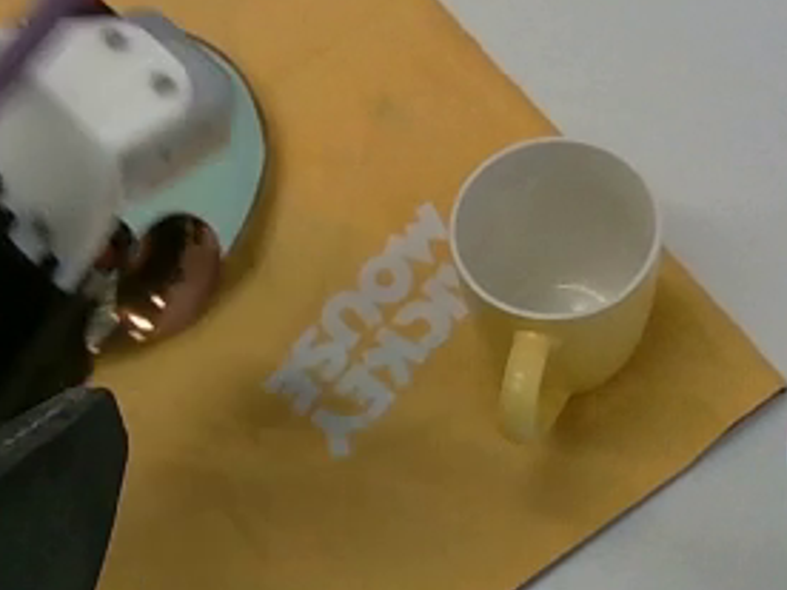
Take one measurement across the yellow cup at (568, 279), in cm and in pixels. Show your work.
Real size: about 10.5 cm
Endpoints: (527, 141), (600, 384)
Apparent size = sqrt((600 - 527)^2 + (384 - 141)^2) = 254 px
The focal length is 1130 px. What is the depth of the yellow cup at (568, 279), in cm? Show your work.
Depth = focal length * real size / apparent size = 1130 * 10.5 / 254 = 46.7 cm
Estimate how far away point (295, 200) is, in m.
0.56
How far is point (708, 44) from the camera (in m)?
0.58
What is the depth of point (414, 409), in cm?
49.8
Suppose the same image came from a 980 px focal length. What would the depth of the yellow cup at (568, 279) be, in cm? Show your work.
Depth = focal length * real size / apparent size = 980 * 10.5 / 254 = 40.5 cm
